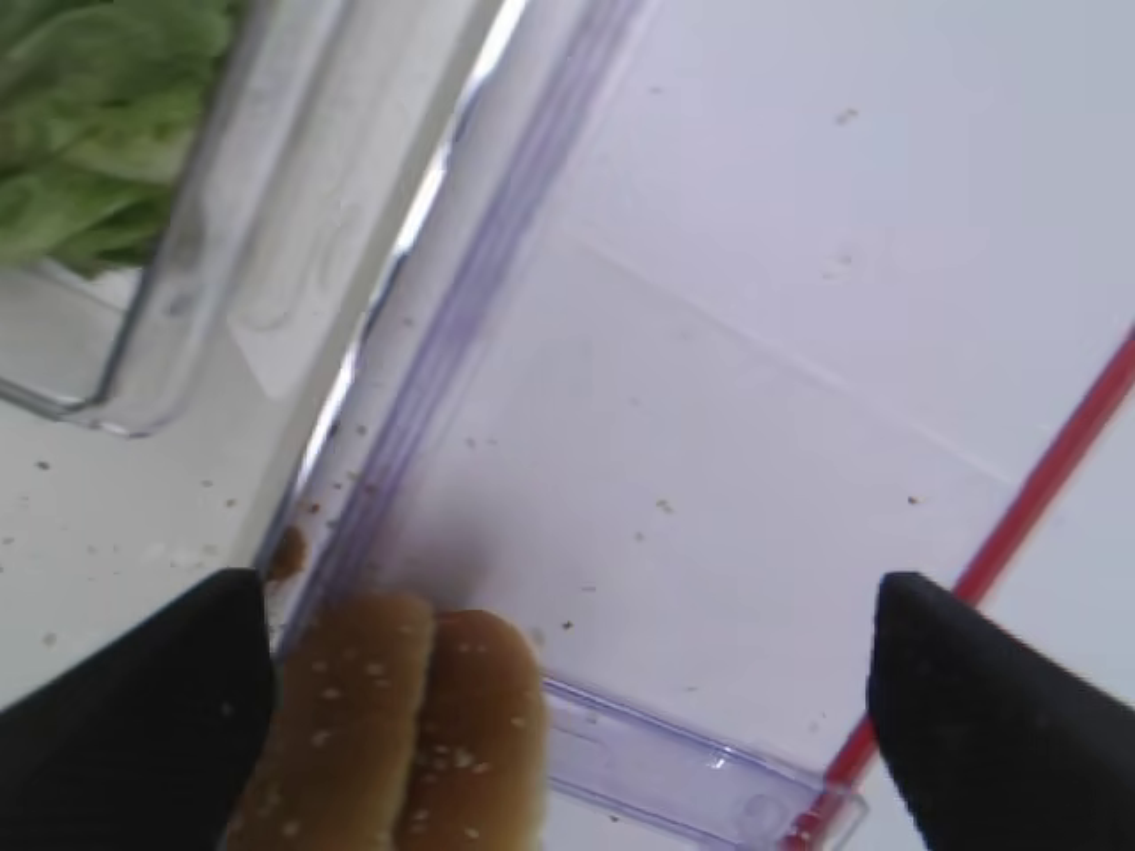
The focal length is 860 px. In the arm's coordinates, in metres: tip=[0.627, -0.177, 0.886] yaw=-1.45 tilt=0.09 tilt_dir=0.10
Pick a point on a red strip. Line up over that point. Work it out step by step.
Red strip: pixel (1109, 390)
Going straight down, the gripper lands at: (568, 403)
Error right in the image ≈ 0.144 m
Error up in the image ≈ 0.003 m
Image right, in the arm's axes = (cos(yaw), sin(yaw)) = (cos(-1.45), sin(-1.45)) = (0.121, -0.993)
Image up, in the arm's axes = (-sin(yaw), cos(yaw)) = (0.993, 0.121)
Move = error right × image right + error up × image up = 0.144 × (0.121, -0.993) + 0.003 × (0.993, 0.121) = (0.020, -0.143) m
Target = tip + move = (0.627, -0.177) + (0.020, -0.143) = (0.647, -0.320) m
Length of the move = √(0.020² + (-0.143)²) = 0.144 m
Lined up already (within 0.02 m)? 0.144 ≥ 0.02, so no
